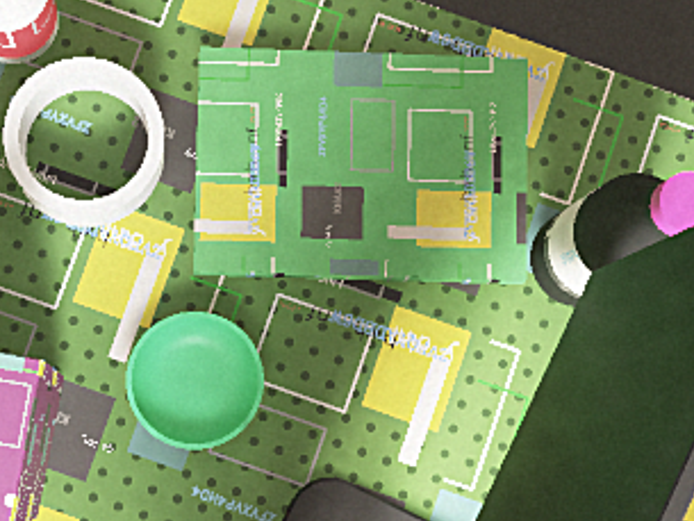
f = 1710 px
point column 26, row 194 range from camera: 101.9 centimeters
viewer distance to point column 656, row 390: 66.5 centimeters
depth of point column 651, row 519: 58.6 centimeters
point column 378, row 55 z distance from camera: 105.0 centimeters
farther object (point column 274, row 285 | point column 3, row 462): point column 274, row 285
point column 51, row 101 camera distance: 104.1 centimeters
